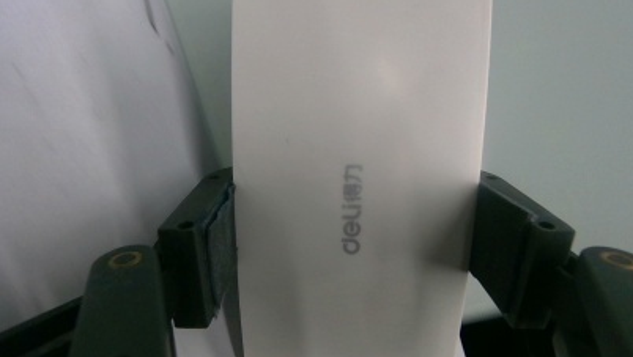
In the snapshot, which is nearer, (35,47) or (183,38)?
(35,47)

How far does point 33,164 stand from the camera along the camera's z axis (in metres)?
0.072

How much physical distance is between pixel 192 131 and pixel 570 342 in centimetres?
11.0

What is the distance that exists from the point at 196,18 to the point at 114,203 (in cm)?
6.1

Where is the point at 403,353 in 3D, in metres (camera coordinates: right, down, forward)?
(0.024, 0.048, 0.093)

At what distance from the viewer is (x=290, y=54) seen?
8.4 cm

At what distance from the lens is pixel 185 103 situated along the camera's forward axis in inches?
4.34

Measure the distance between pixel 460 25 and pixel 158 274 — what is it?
3.39 inches

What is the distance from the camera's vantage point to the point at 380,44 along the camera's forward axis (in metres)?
0.083

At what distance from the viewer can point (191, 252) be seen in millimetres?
68

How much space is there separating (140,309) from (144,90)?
0.220 feet

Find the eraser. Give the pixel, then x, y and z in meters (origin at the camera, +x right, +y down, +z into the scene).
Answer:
(358,189), at (0.011, 0.003, 0.087)

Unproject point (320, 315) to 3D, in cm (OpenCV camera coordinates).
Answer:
(0.1, 3.8, 9.3)

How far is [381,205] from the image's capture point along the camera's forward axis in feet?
0.286

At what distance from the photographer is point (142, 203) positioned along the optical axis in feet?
0.299

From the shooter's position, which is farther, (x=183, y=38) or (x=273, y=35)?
(x=183, y=38)

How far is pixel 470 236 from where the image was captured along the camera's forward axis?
0.089m
